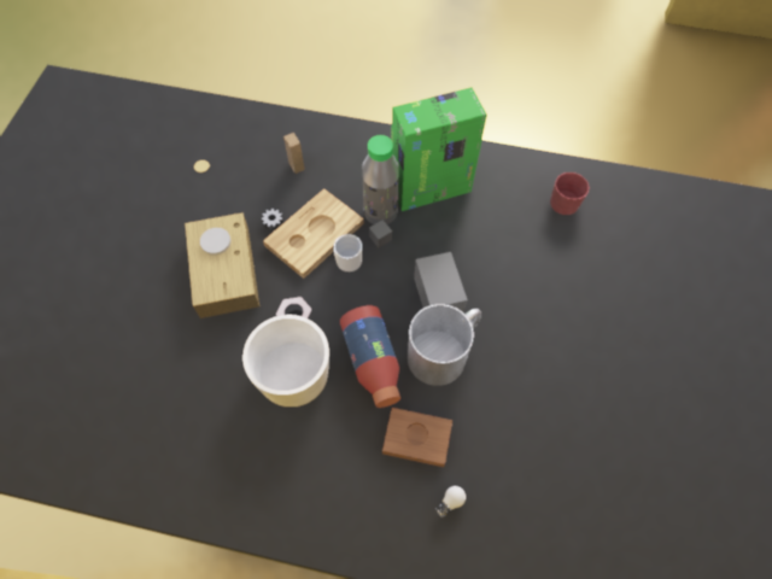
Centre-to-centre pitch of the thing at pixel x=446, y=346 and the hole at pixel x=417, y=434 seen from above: 10.3 cm
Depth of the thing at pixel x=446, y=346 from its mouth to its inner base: 7.4 cm
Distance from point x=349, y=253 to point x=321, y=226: 5.9 cm
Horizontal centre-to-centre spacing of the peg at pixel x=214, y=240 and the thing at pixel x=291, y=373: 19.7 cm
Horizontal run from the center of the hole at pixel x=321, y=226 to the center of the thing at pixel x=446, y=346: 24.0 cm
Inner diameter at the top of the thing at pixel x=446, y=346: 7.0 cm
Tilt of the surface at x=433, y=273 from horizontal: 0°
